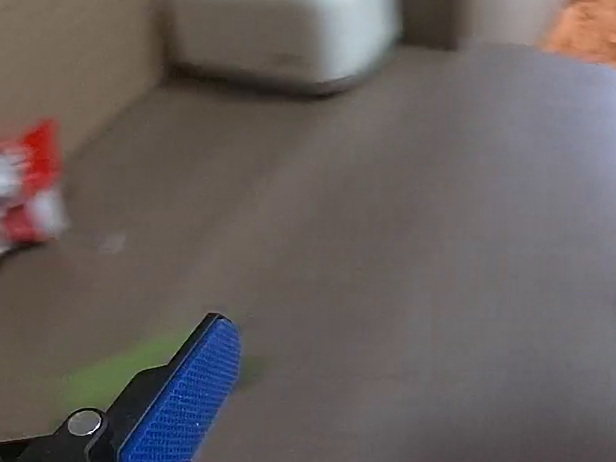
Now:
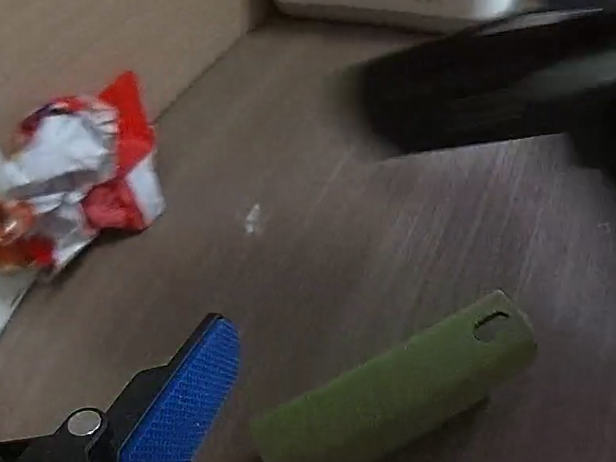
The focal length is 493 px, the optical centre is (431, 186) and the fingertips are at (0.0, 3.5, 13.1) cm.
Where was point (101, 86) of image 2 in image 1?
[26, 130]
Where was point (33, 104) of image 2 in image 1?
out of view
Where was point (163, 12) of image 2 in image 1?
[77, 72]
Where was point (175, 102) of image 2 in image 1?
[88, 144]
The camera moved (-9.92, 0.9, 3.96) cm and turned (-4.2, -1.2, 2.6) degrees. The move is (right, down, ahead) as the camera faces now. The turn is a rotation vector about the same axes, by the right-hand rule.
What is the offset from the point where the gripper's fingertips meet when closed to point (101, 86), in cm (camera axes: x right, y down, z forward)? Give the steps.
Match in image 1: (26, 130)
Lens distortion: too large to triangulate
Depth ≈ 21.8 cm
Right of the camera ≈ -17.8 cm
Down from the camera ≈ -5.4 cm
From the fingertips = (right, down, depth) - fingertips = (-17.8, -5.4, 21.8) - (0.0, 3.5, 13.1) = (-17.8, -8.9, 8.7) cm
Between the fingers? no
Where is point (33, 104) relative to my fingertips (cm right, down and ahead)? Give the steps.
Match in image 1: out of view, so can't triangulate
Depth ≈ 17.7 cm
Right of the camera ≈ -19.2 cm
Down from the camera ≈ -3.9 cm
From the fingertips = (right, down, depth) - fingertips = (-19.2, -3.9, 17.7) - (0.0, 3.5, 13.1) = (-19.2, -7.4, 4.6) cm
Between the fingers? no
